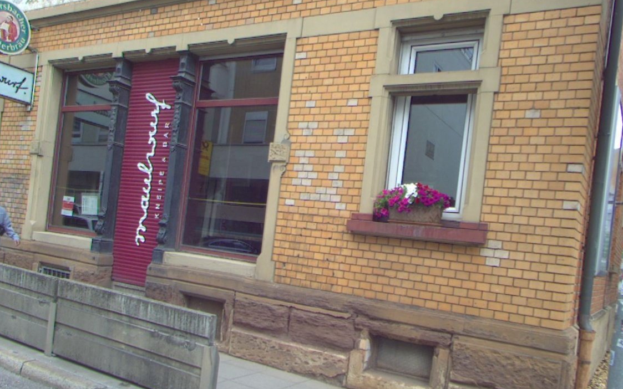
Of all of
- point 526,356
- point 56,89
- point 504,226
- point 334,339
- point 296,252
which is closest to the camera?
point 526,356

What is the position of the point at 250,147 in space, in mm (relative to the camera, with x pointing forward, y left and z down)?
(12770, 1397, -1024)

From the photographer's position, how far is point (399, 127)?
235 inches

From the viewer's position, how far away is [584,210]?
16.5 ft

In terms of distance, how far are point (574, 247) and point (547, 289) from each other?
1.35ft

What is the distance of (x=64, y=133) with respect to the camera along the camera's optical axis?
30.2ft

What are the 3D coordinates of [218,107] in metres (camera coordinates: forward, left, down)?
(7.38, 1.22, -1.09)

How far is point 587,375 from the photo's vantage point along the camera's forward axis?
5.08 meters

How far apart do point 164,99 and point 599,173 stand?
220 inches

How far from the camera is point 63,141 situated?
918cm

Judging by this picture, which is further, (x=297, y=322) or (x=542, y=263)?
(x=297, y=322)

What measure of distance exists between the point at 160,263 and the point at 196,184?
118 cm

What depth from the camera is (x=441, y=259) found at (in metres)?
5.28

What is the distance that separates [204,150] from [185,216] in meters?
0.97

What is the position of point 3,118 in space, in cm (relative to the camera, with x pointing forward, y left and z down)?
(957, 531, -125)

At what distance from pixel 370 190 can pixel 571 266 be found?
2.03 meters

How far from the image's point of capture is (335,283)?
5.83m

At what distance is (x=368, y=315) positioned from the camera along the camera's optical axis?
18.1 ft

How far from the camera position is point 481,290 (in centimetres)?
507

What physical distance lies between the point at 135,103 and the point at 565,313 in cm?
634

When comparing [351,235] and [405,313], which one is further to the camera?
[351,235]

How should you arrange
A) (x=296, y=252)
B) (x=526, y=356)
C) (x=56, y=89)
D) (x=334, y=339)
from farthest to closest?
(x=56, y=89), (x=296, y=252), (x=334, y=339), (x=526, y=356)

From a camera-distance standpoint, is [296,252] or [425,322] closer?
[425,322]
